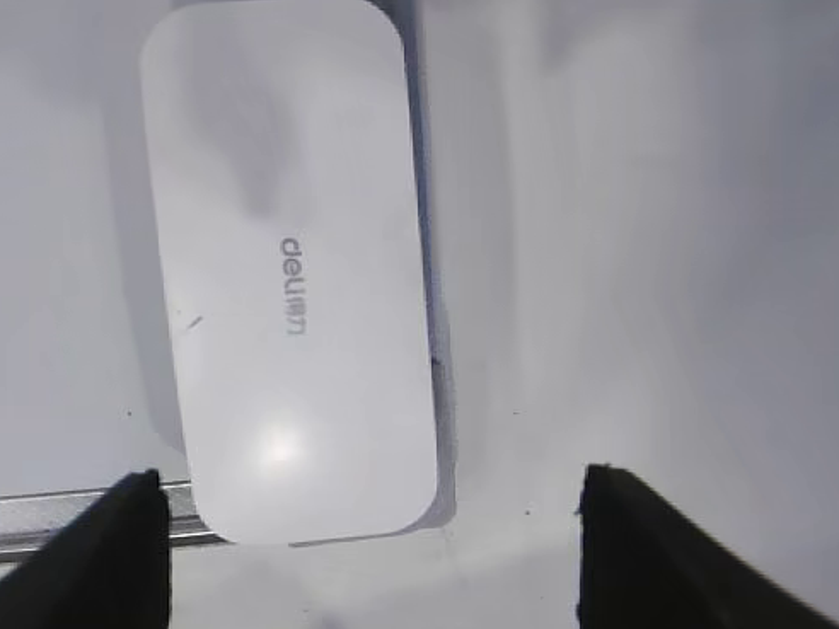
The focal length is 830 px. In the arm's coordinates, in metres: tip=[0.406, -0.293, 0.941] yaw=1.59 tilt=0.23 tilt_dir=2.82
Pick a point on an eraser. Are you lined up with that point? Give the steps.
Eraser: at (289, 276)
Going straight down, the gripper lands at: (339, 379)
Gap right in the image ≈ -0.012 m
Gap up in the image ≈ 0.024 m
Image right, in the arm's axes = (cos(yaw), sin(yaw)) = (cos(1.59), sin(1.59)) = (-0.019, 1.000)
Image up, in the arm's axes = (-sin(yaw), cos(yaw)) = (-1.000, -0.019)
Move = gap right × image right + gap up × image up = -0.012 × (-0.019, 1.000) + 0.024 × (-1.000, -0.019) = (-0.024, -0.012) m
Goal = tip + move = (0.406, -0.293) + (-0.024, -0.012) = (0.382, -0.305) m
Distance to move = √((-0.024)² + (-0.012)²) = 0.027 m
Lined up (within 0.02 m)? 0.027 ≥ 0.02, so no
